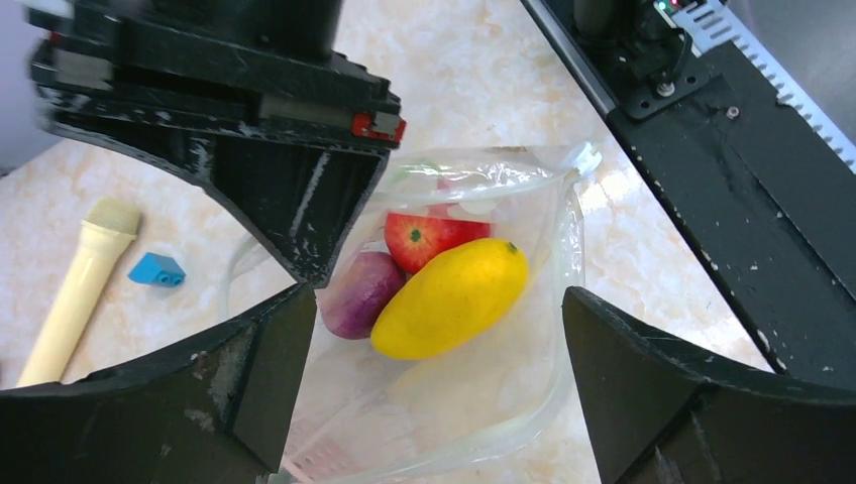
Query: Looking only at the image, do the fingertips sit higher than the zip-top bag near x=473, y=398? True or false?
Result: True.
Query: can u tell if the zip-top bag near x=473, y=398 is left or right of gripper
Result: right
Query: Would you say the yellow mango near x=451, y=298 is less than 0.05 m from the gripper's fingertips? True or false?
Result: False.
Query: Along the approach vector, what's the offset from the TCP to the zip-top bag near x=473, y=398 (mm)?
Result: 47
